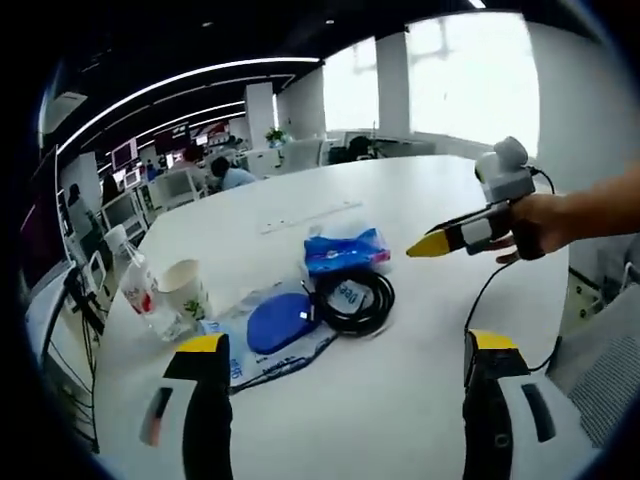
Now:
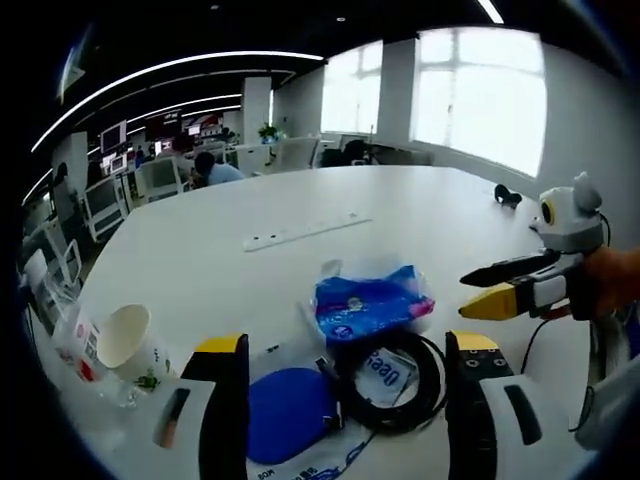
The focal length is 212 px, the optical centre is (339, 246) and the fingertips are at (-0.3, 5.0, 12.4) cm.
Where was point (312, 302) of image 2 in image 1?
[303, 253]
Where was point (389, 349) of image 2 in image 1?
[353, 280]
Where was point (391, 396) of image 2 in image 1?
[352, 309]
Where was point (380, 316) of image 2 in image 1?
[348, 260]
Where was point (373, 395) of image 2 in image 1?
[339, 307]
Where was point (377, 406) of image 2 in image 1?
[339, 311]
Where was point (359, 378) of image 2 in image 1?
[331, 298]
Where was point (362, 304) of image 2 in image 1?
[337, 254]
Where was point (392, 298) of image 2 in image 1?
[359, 250]
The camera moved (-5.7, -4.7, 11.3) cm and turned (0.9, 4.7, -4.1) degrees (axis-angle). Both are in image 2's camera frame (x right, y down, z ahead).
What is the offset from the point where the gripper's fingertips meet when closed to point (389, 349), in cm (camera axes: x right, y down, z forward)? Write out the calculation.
In image 1: (353, 280)
Lens distortion: too large to triangulate
Depth: about 18.4 cm
Right of the camera: about 4.8 cm
Down from the camera: about 9.9 cm
From the fingertips = (right, down, depth) - fingertips = (4.8, 9.9, 18.4) - (-0.3, 5.0, 12.4) = (5.1, 4.9, 6.0) cm
Between the fingers? no
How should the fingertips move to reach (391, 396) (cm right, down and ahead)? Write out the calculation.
In image 1: (352, 309)
Lens distortion: too large to triangulate
Depth: about 14.9 cm
Right of the camera: about 4.6 cm
Down from the camera: about 13.2 cm
From the fingertips = (right, down, depth) - fingertips = (4.6, 13.2, 14.9) - (-0.3, 5.0, 12.4) = (4.9, 8.2, 2.5) cm
Between the fingers? no
